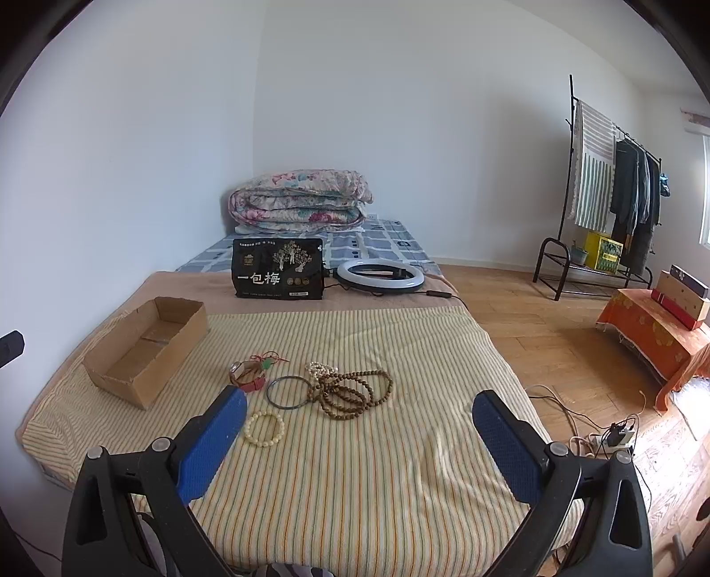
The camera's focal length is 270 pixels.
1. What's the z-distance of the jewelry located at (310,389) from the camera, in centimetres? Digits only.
40.3
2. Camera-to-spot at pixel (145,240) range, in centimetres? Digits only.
70.4
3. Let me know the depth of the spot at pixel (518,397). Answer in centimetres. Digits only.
39.5
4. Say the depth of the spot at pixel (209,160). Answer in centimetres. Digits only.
103.6
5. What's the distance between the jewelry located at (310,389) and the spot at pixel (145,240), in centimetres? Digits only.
79.6
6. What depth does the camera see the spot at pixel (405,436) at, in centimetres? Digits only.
33.6
